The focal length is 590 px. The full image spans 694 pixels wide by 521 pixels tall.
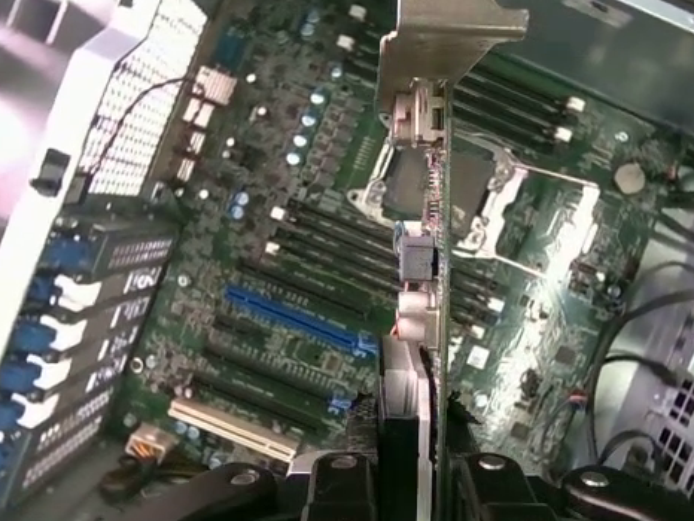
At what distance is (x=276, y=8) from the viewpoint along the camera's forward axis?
1.222 ft

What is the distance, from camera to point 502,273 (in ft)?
1.236

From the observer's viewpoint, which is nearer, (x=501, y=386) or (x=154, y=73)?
(x=154, y=73)

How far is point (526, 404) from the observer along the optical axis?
0.383m

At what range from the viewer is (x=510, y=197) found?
1.194 ft

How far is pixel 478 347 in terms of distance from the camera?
1.254ft

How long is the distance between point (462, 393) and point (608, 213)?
15.1 cm

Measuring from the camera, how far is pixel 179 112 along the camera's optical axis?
35.4 centimetres

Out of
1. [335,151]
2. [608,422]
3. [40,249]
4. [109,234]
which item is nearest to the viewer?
[40,249]

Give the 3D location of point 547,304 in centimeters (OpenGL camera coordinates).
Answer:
(13.1, -2.9, -37.8)

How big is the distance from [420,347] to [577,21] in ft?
0.669

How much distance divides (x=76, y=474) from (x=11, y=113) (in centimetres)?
23.8

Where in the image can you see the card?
(417, 279)

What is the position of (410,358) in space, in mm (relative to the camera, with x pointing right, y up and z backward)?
(16, -24, -148)

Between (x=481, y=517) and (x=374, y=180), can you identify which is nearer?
(x=481, y=517)

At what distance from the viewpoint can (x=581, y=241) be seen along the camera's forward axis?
1.062 ft

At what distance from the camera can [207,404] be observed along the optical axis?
1.292ft

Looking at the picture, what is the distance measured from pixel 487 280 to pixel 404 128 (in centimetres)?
24.3
